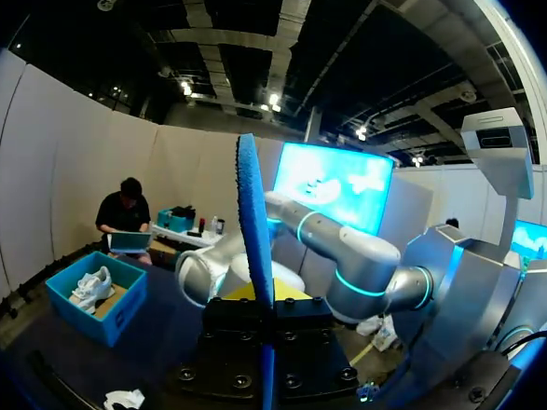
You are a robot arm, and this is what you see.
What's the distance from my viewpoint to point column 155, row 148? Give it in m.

The depth is 2.35 metres.

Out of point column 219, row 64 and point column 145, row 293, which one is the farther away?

That would be point column 219, row 64.

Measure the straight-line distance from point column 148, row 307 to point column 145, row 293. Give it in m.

They're about 0.08 metres apart.

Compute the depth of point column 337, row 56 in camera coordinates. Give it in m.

3.16 metres, roughly.

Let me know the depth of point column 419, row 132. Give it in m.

Its depth is about 4.49 metres.

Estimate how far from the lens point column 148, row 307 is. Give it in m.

Around 0.63 metres.

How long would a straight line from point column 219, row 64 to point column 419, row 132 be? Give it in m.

That's roughly 6.01 metres.

